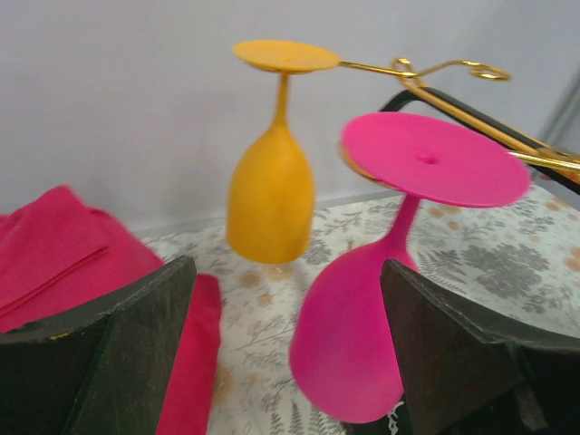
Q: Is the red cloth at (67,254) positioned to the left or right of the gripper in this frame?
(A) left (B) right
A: A
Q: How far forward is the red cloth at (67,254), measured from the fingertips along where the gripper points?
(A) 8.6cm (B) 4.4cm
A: A
